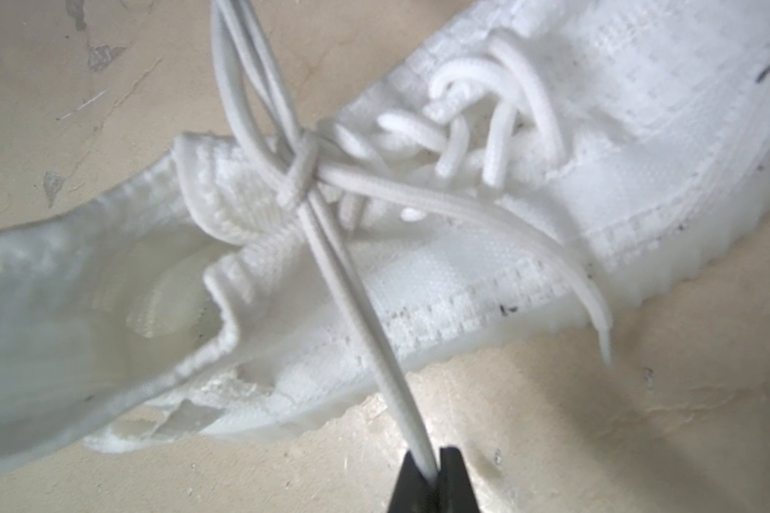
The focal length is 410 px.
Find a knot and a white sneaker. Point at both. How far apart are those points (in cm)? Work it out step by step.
Knot: pixel (300, 173), depth ≈ 8.3 cm
White sneaker: pixel (709, 18), depth ≈ 9.0 cm
Offset across the image ≈ 9.4 cm
Depth offset = 9.0 - 8.3 = 0.7 cm
Total distance = √(offset across the image² + depth offset²) = √(9.4² + 0.7²) = 9.4 cm
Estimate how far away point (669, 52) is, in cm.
9.2
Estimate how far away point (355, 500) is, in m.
0.154
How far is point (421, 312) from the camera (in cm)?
10.4
